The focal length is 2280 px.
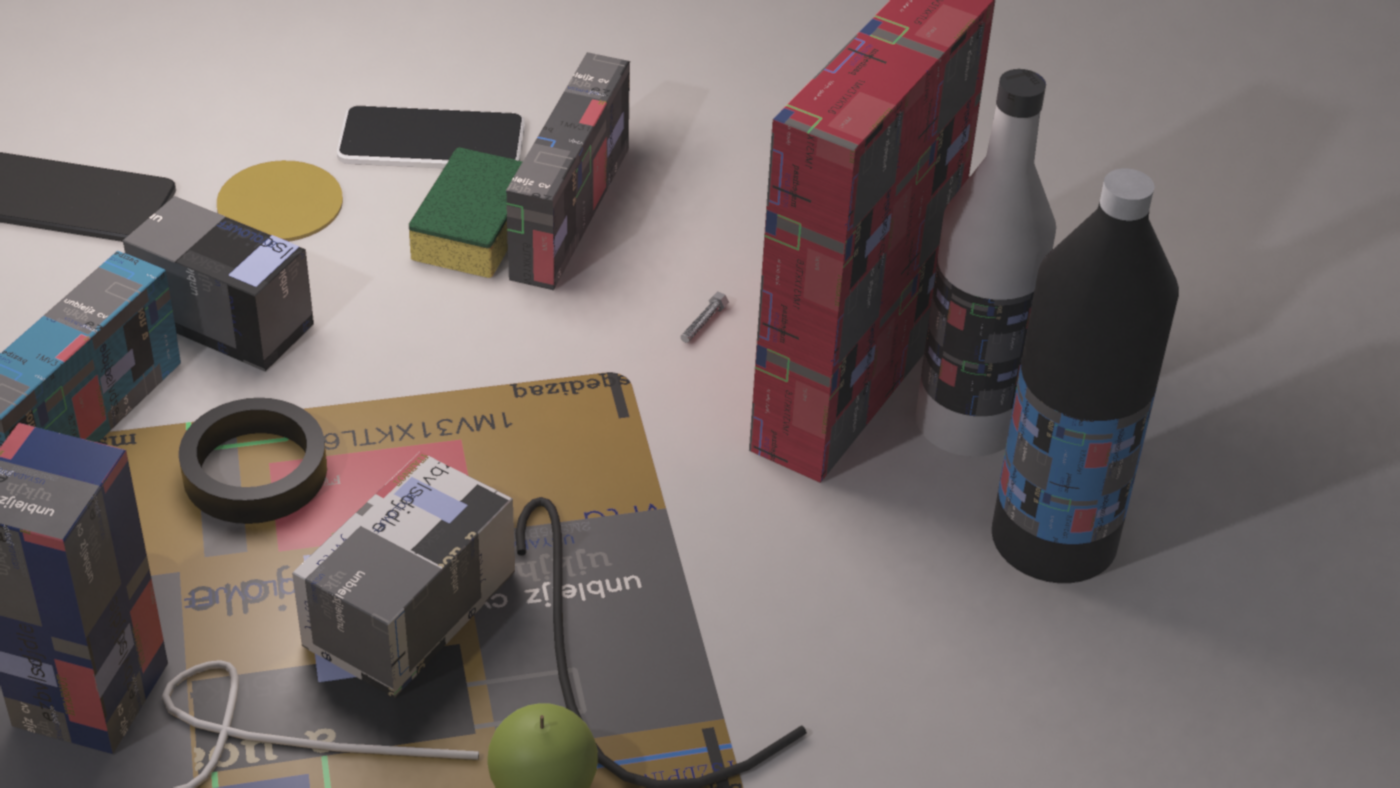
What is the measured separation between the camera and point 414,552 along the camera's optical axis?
1.449 meters

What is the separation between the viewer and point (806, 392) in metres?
1.558

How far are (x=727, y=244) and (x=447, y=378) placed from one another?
26.3 centimetres

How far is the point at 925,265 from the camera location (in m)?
1.624

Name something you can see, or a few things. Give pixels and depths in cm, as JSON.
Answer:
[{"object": "bottle", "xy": [1086, 389], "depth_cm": 142.3}, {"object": "box", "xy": [228, 281], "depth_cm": 162.7}]

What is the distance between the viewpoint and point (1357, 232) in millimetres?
1832

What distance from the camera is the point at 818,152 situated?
142.0 centimetres

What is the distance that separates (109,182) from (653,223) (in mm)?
433

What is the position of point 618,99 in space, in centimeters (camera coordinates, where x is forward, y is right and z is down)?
(180.5, -6.5, -23.4)

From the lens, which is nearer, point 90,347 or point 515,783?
point 515,783

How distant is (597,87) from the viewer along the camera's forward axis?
5.859 feet

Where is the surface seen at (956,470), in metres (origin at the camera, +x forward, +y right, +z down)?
(1.622, 0.183, 0.054)

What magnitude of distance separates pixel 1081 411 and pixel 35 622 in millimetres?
651

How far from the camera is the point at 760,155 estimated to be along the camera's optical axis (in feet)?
6.158

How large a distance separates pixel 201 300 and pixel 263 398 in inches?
3.78

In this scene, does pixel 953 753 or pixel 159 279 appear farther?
pixel 159 279

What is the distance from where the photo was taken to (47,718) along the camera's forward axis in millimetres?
1410

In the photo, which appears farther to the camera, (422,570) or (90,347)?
(90,347)
